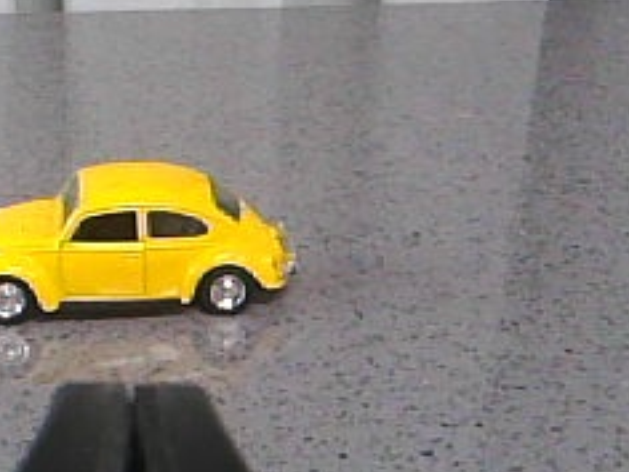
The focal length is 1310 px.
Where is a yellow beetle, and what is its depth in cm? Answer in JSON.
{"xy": [134, 230], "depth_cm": 40.9}
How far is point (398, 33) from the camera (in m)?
0.70
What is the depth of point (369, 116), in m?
0.58
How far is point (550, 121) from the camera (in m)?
0.57
